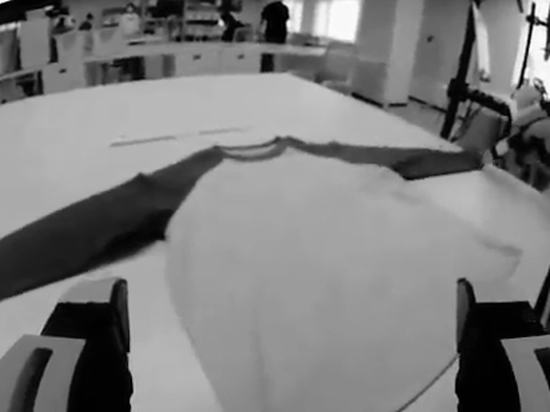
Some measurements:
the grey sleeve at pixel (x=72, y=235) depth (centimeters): 25.3
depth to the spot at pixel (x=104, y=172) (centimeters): 36.9
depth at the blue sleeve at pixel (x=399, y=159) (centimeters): 46.1
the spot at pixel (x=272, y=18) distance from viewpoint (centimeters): 408.5
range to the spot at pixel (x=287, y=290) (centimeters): 24.2
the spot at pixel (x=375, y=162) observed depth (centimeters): 45.0
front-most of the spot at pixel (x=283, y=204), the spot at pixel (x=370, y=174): spot at pixel (x=283, y=204)
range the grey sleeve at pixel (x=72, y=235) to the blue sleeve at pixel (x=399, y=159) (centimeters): 50.2
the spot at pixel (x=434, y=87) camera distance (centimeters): 403.8
